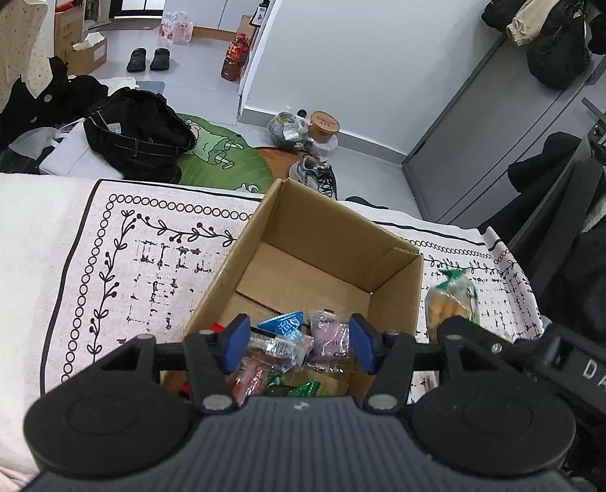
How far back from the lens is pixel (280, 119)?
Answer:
Somewhere near 1.054 m.
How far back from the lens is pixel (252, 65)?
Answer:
Somewhere near 0.998 m.
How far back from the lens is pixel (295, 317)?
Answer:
Somewhere near 0.267 m.
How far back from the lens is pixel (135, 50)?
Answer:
Somewhere near 1.087 m.
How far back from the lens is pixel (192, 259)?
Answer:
Somewhere near 0.279 m.
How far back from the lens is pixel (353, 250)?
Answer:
Somewhere near 0.281 m.
